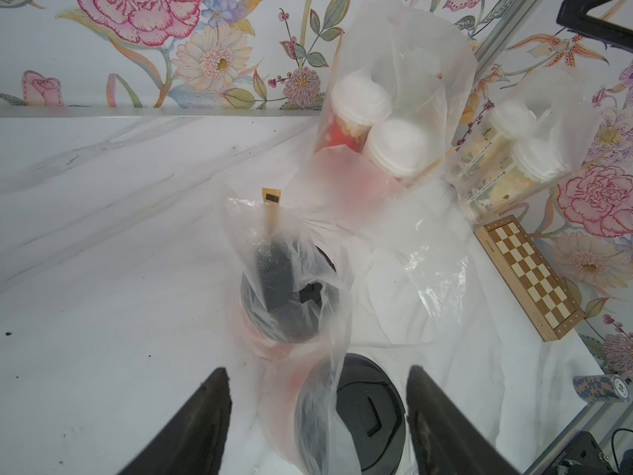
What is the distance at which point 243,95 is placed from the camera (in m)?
0.56

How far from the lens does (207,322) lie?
1.176 ft

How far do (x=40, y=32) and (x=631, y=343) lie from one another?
3.787 ft

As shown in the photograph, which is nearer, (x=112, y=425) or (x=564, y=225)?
(x=112, y=425)

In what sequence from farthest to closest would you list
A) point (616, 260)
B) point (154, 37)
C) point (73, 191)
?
point (616, 260)
point (154, 37)
point (73, 191)

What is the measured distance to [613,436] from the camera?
480mm

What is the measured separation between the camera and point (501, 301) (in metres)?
0.54

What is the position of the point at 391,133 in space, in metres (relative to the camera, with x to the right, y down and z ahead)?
(0.102, -0.134, 0.360)

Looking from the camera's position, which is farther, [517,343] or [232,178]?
[517,343]

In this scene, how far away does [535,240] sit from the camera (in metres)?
0.67

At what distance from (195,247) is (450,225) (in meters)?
0.52

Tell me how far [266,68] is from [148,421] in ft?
1.84

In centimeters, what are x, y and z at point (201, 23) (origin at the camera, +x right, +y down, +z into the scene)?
(-18.7, -32.6, 42.7)

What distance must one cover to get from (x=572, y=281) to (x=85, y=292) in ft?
3.04

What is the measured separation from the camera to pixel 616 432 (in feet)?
1.59

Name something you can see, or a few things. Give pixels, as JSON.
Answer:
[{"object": "clear plastic carrier bag", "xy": [293, 230]}]

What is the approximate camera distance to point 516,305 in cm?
54.7

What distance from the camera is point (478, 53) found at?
672mm
